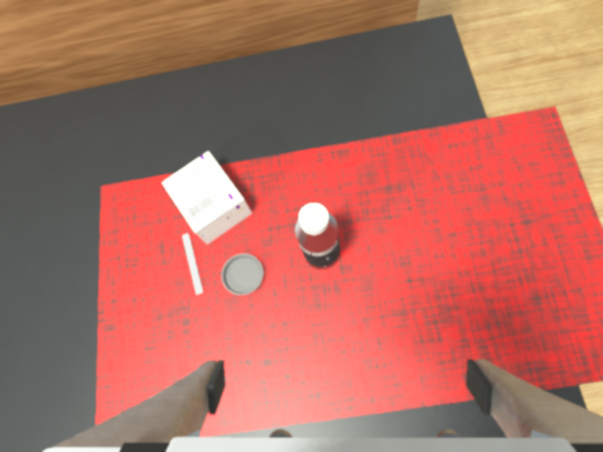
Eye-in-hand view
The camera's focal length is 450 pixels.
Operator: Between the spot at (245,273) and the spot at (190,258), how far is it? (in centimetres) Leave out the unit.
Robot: 7.9
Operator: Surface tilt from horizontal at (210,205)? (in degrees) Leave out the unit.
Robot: 0
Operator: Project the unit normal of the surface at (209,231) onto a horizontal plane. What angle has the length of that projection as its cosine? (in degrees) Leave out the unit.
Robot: 1
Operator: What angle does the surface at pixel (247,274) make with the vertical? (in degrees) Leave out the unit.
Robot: 90
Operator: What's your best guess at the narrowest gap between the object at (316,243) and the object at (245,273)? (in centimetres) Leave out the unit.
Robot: 5.5
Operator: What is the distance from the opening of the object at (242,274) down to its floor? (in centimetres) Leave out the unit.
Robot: 0.7
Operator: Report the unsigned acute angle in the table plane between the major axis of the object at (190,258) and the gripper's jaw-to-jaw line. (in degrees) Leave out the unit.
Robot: 72
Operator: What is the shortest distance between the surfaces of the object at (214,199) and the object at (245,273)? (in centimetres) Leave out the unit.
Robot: 3.8
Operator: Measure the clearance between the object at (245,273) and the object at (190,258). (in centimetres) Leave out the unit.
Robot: 3.0
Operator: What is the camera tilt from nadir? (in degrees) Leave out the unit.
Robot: 20
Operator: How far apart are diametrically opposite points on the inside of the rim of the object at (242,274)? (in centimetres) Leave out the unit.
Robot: 5.0
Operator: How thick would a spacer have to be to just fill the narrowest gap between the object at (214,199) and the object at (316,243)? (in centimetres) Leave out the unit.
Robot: 8.7
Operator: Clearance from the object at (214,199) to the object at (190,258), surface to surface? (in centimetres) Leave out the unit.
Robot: 1.3
